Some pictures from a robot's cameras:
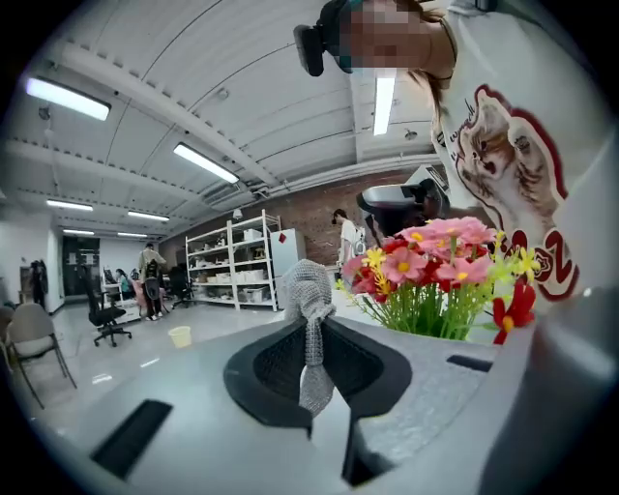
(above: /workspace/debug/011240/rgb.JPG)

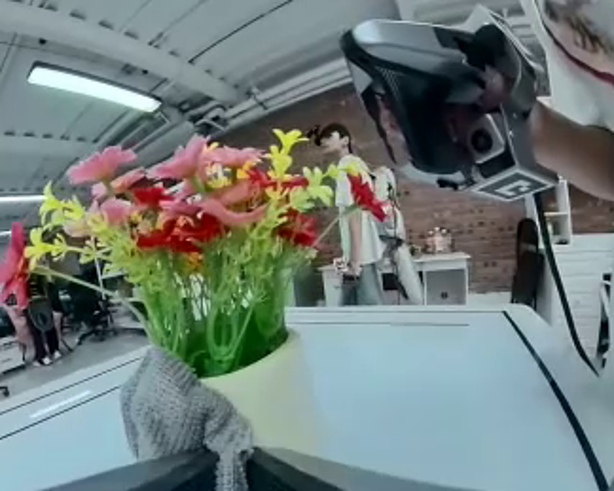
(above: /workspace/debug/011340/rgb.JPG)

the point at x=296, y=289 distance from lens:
283 centimeters.
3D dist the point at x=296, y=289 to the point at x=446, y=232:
149 centimeters.
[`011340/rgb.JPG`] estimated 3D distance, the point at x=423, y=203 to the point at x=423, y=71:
285 centimeters.
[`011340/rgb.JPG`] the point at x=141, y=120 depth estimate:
309 centimeters.
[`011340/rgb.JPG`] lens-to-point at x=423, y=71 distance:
21 centimeters.
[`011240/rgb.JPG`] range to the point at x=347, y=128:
199 centimeters.
